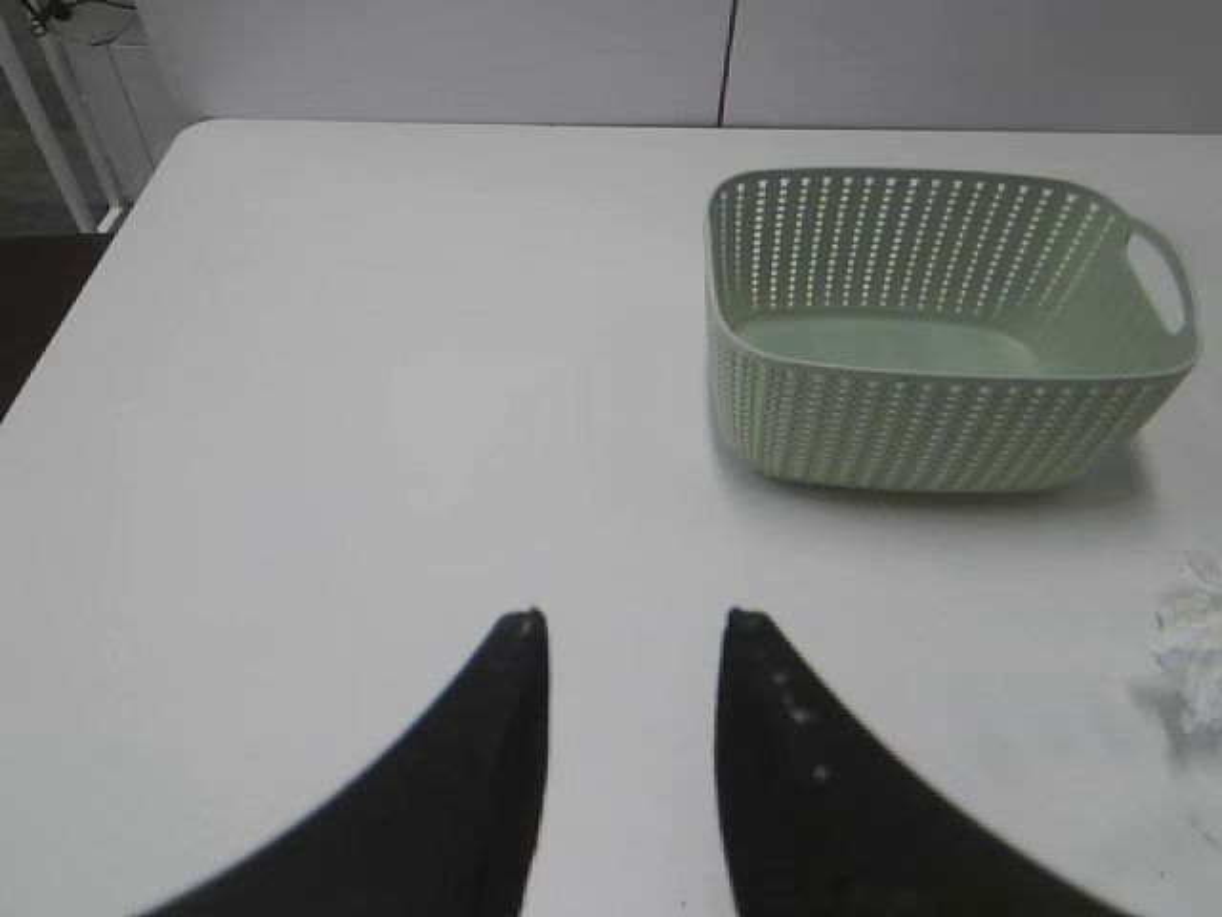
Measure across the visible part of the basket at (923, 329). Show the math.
Actual span ≈ 17.1 cm
Opposite edges: (953, 172), (953, 490)
Apparent span = 490 - 172 = 318 px
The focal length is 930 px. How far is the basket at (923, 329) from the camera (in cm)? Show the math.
Depth = focal length × actual span / apparent span = 930 × 17.1 / 318 = 50.0 cm
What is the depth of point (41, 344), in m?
0.553
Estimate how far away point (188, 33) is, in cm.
68.1
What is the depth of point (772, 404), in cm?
41.7
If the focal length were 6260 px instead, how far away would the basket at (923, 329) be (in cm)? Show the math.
Depth = focal length × actual span / apparent span = 6260 × 17.1 / 318 = 336.6 cm
